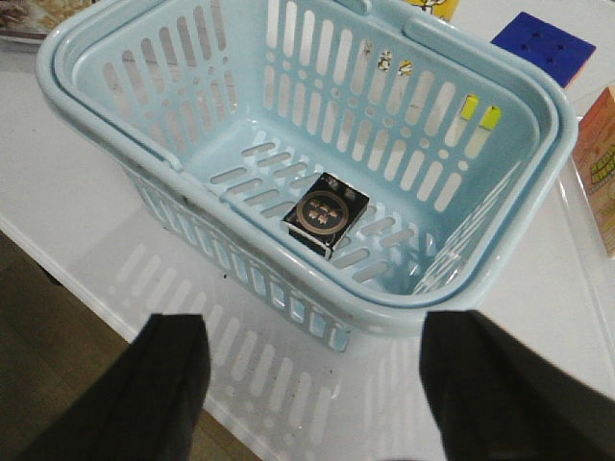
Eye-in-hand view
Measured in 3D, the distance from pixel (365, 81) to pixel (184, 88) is 16.0 centimetres.
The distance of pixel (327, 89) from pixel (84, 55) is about 20.6 centimetres.
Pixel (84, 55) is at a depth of 32.3 centimetres.
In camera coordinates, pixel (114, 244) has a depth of 44.1 centimetres.
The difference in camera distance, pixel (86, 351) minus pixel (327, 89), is 74.9 centimetres.
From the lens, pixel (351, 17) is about 37.2 centimetres away.
